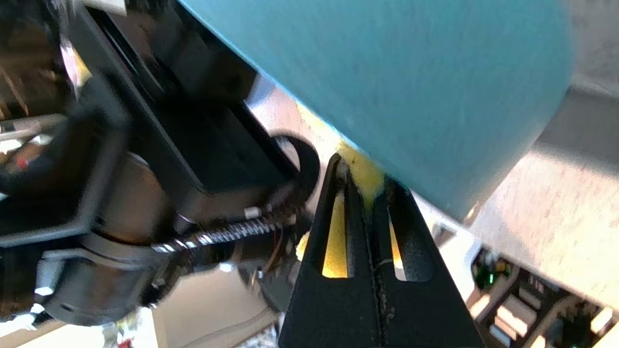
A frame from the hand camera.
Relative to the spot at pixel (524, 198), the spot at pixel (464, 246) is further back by 79 cm.
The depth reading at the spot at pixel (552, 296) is 92 cm.
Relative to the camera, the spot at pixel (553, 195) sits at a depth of 30 cm.
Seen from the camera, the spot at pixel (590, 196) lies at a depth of 28 cm.
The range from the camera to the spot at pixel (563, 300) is 90 cm.
